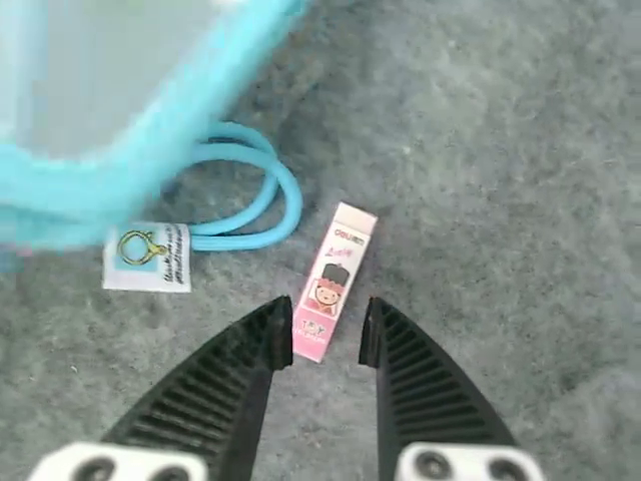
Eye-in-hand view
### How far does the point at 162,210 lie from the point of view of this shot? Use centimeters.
18.0 centimeters

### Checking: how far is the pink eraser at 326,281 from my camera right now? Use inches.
6.6 inches

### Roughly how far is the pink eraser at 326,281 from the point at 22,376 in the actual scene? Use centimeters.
12.7 centimeters

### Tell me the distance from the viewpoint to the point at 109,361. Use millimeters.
180 millimeters

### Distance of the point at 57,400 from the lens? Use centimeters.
18.0 centimeters

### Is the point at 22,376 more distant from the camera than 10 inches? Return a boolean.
False

